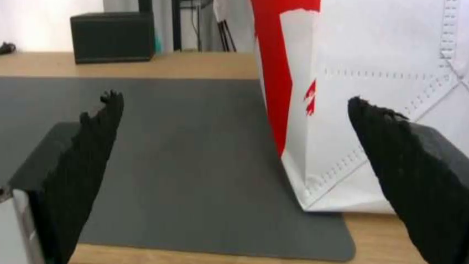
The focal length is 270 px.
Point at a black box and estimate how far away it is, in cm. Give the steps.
Pixel: (104, 36)
Edge pixels: (72, 39), (154, 35)
Size in the image = √((154 − 72)² + (39 − 35)²) = 82 px
Actual size ≈ 21.1 cm
Distance from the camera = focal length × actual size ÷ size in the image = 270 × 21.1 ÷ 82 = 69.5 cm
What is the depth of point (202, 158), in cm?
35.6
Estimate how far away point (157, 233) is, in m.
0.25
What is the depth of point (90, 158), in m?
0.10
